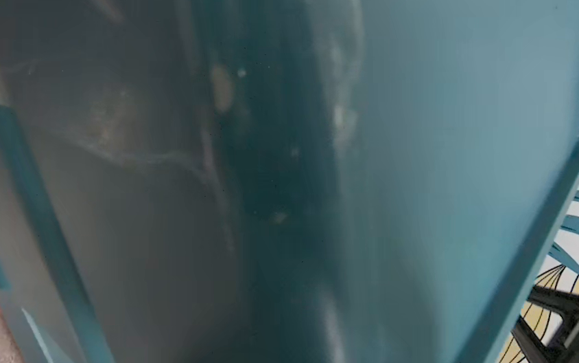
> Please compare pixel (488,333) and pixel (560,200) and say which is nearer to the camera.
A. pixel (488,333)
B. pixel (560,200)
A
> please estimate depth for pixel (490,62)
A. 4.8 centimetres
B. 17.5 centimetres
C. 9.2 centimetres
C
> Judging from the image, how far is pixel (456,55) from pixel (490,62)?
1.7 centimetres.
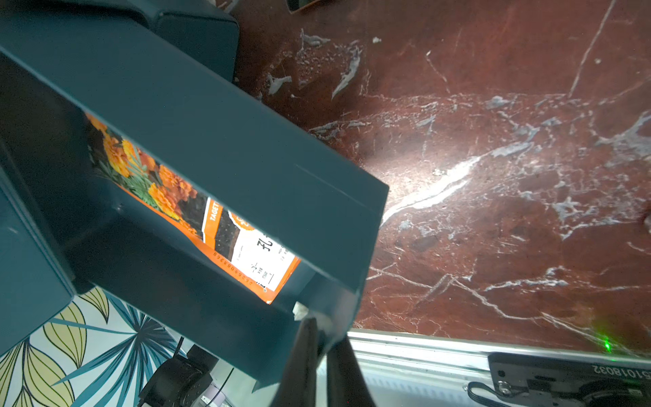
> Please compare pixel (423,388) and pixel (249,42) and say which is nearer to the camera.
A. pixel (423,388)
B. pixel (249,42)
B
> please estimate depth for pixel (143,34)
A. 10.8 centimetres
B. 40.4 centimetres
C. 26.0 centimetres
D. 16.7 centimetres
A
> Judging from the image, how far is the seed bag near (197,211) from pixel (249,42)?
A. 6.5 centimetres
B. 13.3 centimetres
B
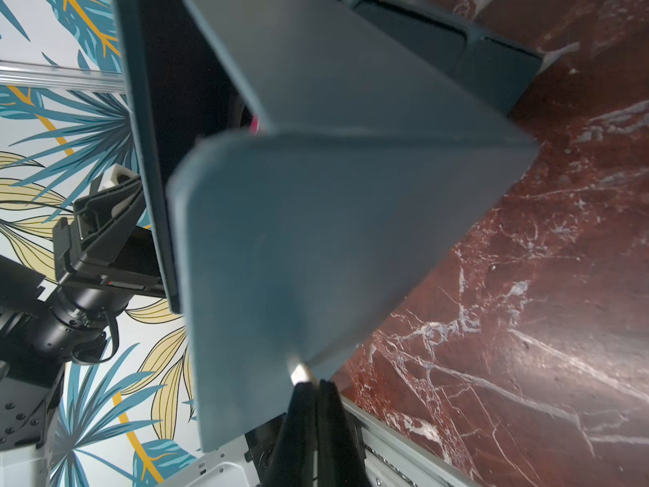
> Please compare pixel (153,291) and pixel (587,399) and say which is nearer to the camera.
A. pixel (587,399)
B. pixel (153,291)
A
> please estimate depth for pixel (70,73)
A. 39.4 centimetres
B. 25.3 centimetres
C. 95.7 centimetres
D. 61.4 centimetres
D
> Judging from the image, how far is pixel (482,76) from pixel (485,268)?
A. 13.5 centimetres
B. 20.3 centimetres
A
